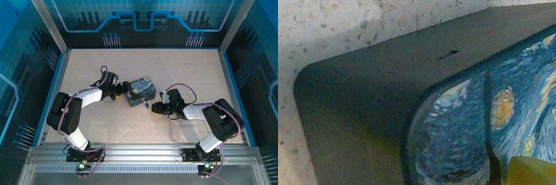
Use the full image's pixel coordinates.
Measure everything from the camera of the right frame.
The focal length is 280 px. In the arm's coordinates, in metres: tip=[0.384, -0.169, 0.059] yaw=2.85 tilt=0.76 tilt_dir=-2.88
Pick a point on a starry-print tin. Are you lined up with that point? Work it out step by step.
Starry-print tin: pixel (362, 104)
Spot straight below the gripper: (379, 170)
Error right in the picture ≈ -0.009 m
Error up in the picture ≈ 0.024 m
Picture right, in the arm's axes = (cos(yaw), sin(yaw)) = (cos(2.85), sin(2.85)) = (-0.958, 0.287)
Picture up, in the arm's axes = (-sin(yaw), cos(yaw)) = (-0.287, -0.958)
Move = error right · picture right + error up · picture up = -0.009 · (-0.958, 0.287) + 0.024 · (-0.287, -0.958) = (0.002, -0.026) m
New position = tip + move = (0.384, -0.169) + (0.002, -0.026) = (0.386, -0.195) m
Distance to move = √(0.002² + (-0.026)²) = 0.026 m
Lined up (within 0.02 m)? 0.026 ≥ 0.02, so no
